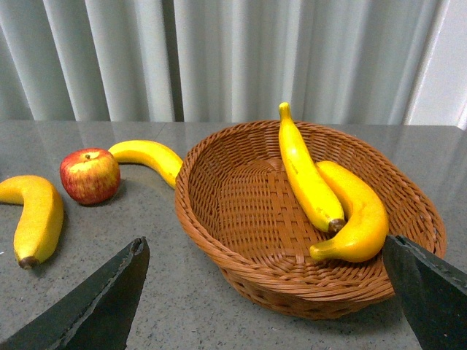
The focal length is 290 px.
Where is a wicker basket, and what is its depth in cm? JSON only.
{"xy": [237, 207], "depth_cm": 35.5}
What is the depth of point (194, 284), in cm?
27.5
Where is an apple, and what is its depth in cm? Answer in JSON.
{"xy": [90, 170], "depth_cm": 35.6}
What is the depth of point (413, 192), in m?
0.293
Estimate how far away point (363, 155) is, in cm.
38.6
